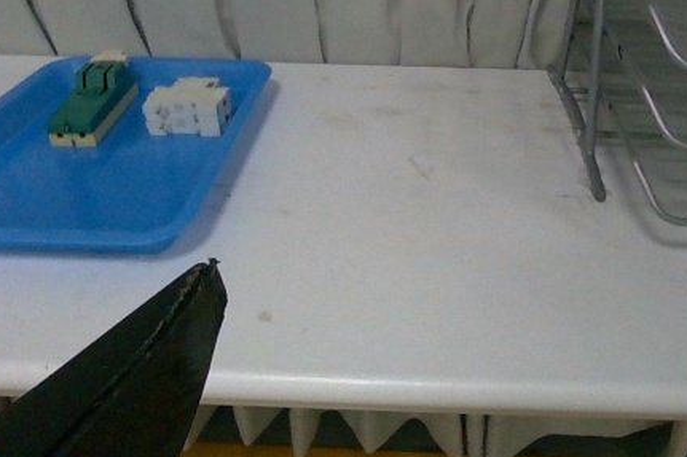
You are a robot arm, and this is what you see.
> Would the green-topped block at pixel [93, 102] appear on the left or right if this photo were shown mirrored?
right
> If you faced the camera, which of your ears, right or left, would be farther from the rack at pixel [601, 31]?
right
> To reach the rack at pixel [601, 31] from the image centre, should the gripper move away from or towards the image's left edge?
away from
